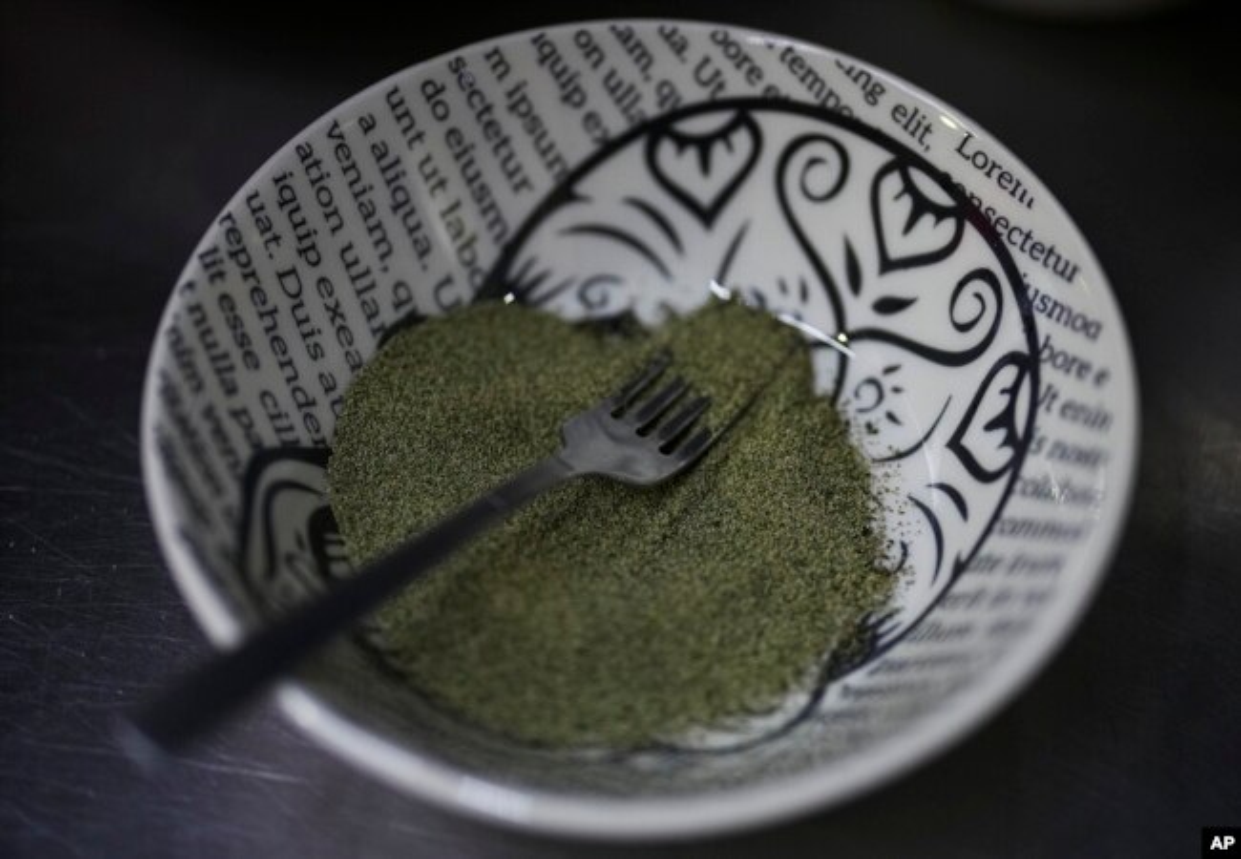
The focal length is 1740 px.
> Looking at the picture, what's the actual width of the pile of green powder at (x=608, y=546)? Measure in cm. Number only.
12.4
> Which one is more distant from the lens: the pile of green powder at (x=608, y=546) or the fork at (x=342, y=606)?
pile of green powder
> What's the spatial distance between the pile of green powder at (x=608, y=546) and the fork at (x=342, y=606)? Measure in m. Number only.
0.075
